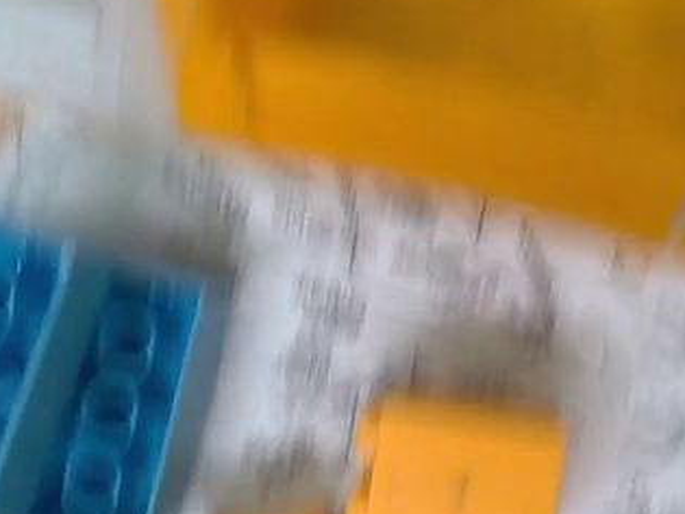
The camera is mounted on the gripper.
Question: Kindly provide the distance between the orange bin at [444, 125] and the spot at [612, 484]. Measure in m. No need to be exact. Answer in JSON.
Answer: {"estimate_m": 0.10}

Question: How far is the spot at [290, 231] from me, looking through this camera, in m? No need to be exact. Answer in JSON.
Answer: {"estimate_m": 0.21}

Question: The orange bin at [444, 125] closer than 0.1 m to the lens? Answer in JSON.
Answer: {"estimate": false}

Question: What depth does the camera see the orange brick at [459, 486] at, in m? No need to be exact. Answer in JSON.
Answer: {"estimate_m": 0.17}

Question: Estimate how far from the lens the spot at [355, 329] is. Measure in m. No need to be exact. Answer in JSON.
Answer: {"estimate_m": 0.21}

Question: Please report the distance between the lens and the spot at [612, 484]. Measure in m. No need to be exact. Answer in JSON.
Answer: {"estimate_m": 0.19}

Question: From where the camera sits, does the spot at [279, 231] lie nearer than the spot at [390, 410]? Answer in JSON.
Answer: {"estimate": false}

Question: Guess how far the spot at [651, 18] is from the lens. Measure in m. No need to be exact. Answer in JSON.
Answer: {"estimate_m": 0.19}

